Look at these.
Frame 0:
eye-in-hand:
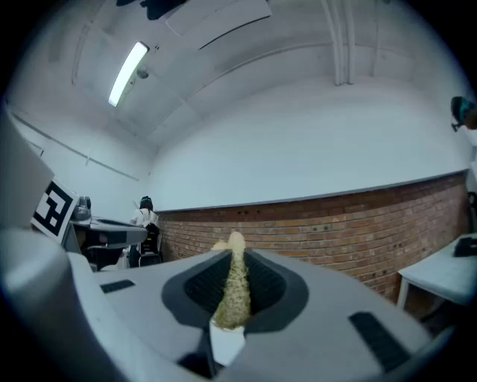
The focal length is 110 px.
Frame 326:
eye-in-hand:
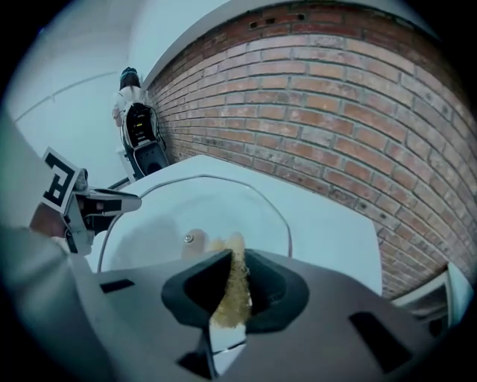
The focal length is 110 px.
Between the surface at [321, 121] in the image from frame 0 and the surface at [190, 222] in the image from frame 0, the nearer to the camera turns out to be the surface at [321, 121] in the image from frame 0.
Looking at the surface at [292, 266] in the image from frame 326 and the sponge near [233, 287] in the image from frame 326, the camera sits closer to the surface at [292, 266] in the image from frame 326.
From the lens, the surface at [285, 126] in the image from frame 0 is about 93cm away.
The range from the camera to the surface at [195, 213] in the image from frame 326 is 26cm.
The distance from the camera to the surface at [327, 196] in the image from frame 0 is 68cm.
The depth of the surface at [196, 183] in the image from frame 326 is 36cm.
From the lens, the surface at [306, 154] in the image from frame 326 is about 37cm away.
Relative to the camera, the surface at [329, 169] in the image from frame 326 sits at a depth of 34cm.
